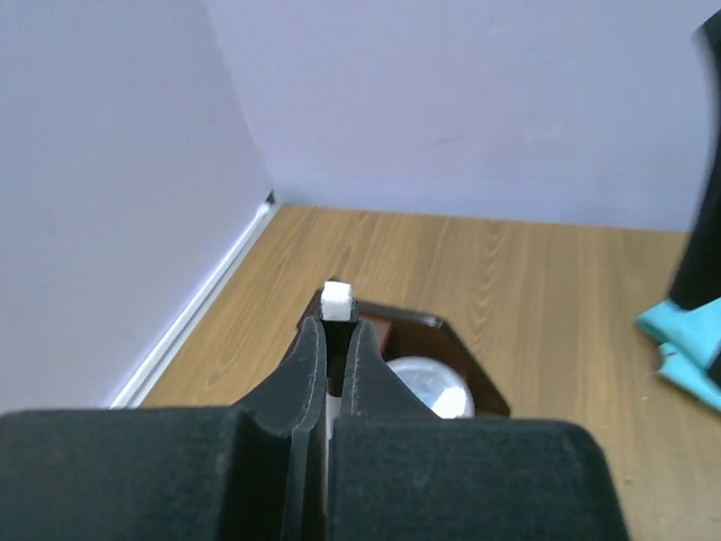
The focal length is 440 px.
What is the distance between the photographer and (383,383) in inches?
3.57

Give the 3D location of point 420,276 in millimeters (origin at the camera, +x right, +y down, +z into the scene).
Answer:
(62, 1, 480)

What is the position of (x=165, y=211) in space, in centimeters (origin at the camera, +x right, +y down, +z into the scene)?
(-21.5, -7.0, 47.6)

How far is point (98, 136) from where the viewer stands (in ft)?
1.293

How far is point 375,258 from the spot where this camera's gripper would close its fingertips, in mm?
367

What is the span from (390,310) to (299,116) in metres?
0.380

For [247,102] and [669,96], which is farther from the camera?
[247,102]

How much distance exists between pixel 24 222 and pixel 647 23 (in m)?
0.557

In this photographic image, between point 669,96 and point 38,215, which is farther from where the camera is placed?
point 669,96

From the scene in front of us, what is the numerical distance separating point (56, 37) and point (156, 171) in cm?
13.9

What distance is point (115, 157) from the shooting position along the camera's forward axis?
0.413 meters

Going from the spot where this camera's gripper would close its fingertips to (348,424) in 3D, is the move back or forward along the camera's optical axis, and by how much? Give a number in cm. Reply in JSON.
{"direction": "back", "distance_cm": 11.6}

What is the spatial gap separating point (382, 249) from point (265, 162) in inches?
9.46

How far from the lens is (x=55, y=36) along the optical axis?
1.148ft

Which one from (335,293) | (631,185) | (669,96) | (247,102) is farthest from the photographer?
(247,102)

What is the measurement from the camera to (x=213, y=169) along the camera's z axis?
542mm

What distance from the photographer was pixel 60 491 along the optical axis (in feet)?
0.100

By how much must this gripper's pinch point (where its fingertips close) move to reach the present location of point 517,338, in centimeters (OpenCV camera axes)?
(14.8, 3.9, 25.4)

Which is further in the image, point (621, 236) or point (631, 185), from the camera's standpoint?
point (631, 185)

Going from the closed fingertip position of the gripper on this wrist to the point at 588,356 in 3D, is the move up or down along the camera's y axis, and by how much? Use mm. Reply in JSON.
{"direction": "down", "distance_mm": 51}

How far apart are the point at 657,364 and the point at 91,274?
1.646 feet

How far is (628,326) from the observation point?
39.2 cm

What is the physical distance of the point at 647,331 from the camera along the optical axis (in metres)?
0.383

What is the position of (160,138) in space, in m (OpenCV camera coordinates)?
(-0.213, -0.145, 0.460)

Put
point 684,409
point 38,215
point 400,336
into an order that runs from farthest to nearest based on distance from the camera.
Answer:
point 38,215 > point 684,409 > point 400,336

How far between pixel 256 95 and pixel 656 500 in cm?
57.3

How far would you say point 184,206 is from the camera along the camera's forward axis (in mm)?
502
